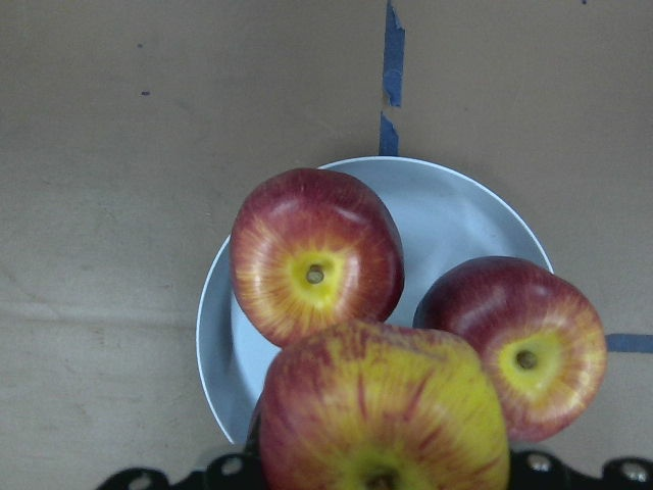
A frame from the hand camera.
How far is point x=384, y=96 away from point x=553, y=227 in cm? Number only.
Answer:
10.9
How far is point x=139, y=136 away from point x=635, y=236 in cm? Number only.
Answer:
26.0
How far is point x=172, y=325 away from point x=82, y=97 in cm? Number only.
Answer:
12.7
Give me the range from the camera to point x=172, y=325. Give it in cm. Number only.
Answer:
25.3
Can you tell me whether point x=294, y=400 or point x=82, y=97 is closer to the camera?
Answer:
point x=294, y=400
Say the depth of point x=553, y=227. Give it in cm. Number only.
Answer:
24.1
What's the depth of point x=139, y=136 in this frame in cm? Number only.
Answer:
24.3
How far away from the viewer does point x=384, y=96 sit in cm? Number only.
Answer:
23.6
